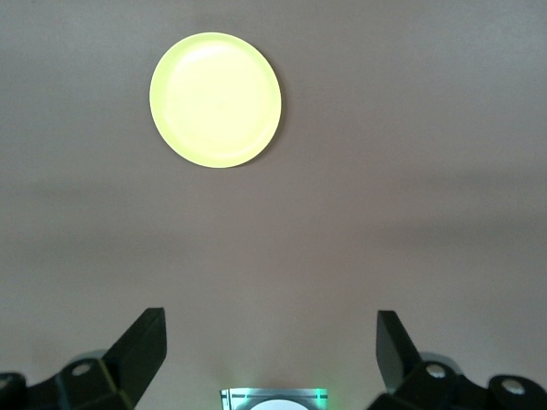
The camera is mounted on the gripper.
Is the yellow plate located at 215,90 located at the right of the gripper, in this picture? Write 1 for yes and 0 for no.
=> 0
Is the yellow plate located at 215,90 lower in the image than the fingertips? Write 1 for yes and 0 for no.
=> 0.
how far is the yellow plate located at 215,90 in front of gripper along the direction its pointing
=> 36.9 centimeters in the pointing direction.
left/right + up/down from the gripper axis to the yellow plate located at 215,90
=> Move the gripper 10.5 centimeters left and 15.9 centimeters up.
